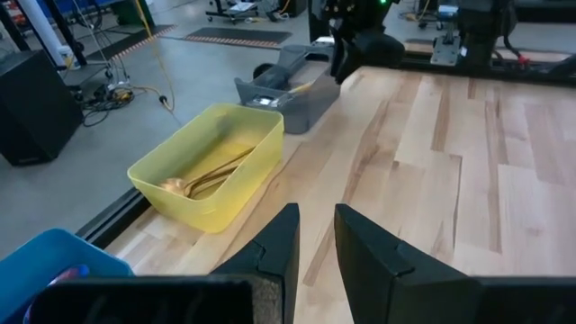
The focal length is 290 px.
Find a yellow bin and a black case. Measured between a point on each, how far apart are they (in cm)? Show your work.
Yellow bin: pixel (226, 207), depth ≈ 33.2 cm
Black case: pixel (31, 108), depth ≈ 182.9 cm
Gap in the image plane ≈ 161.9 cm
Depth gap = 182.9 - 33.2 = 149.7 cm
Distance = √(gap in the image plane² + depth gap²) = √(161.9² + 149.7²) = 220.5 cm
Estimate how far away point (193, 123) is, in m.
0.422
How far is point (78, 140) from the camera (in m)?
2.138
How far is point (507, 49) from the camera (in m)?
0.631
